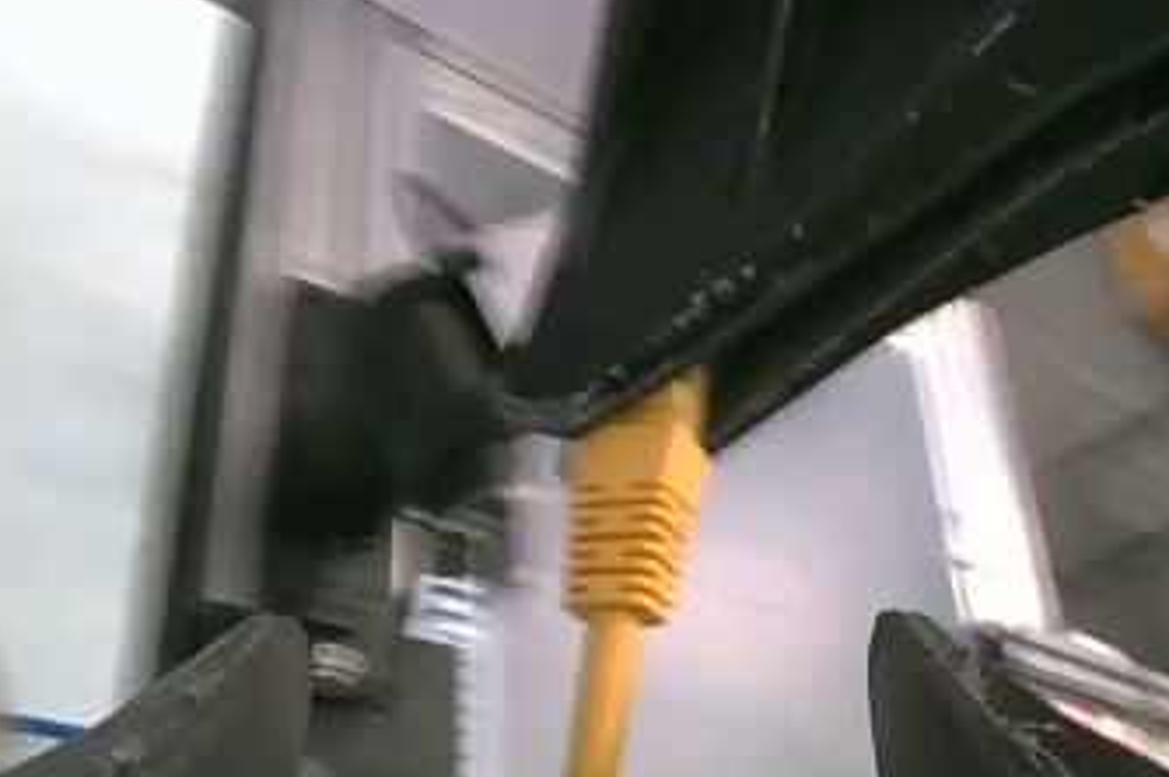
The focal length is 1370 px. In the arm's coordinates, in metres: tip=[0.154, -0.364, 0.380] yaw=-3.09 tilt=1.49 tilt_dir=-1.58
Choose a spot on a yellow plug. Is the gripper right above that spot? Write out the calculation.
Yellow plug: pixel (638, 467)
Going straight down, the gripper lands at: (583, 648)
Gap right in the image ≈ 0.004 m
Gap up in the image ≈ 0.024 m
Image right, in the arm's axes = (cos(yaw), sin(yaw)) = (cos(-3.09), sin(-3.09)) = (-0.999, -0.052)
Image up, in the arm's axes = (-sin(yaw), cos(yaw)) = (0.052, -0.999)
Move = gap right × image right + gap up × image up = 0.004 × (-0.999, -0.052) + 0.024 × (0.052, -0.999) = (-0.003, -0.024) m
New position = tip + move = (0.154, -0.364) + (-0.003, -0.024) = (0.151, -0.388) m
Distance to move = √((-0.003)² + (-0.024)²) = 0.024 m
Lined up (within 0.02 m)? 0.024 ≥ 0.02, so no
